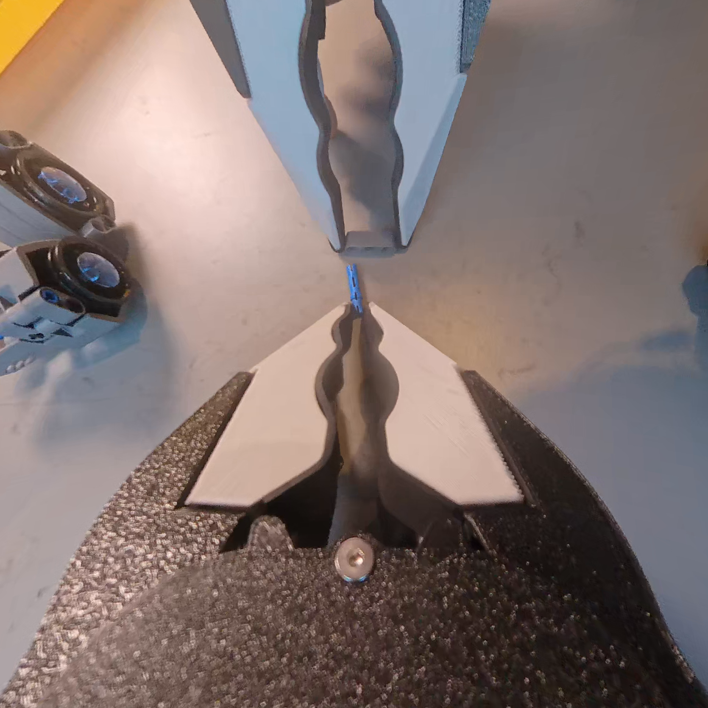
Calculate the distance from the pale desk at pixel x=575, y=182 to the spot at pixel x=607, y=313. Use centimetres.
6.4 cm
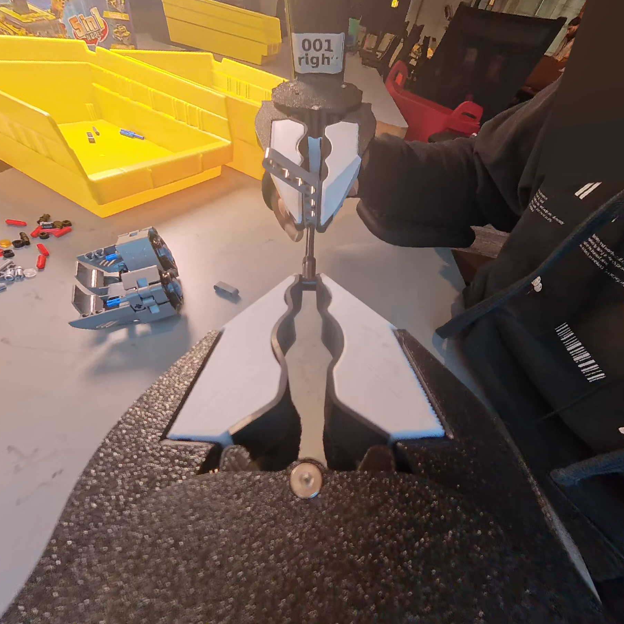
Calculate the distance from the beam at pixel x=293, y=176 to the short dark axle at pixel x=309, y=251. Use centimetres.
4.1 cm
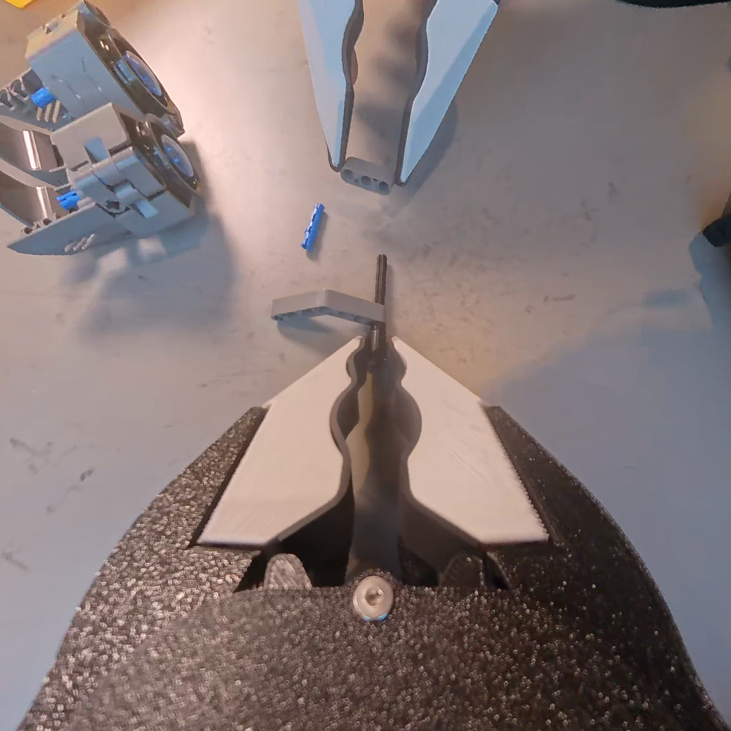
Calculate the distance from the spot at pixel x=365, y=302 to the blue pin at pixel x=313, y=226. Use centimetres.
4.9 cm
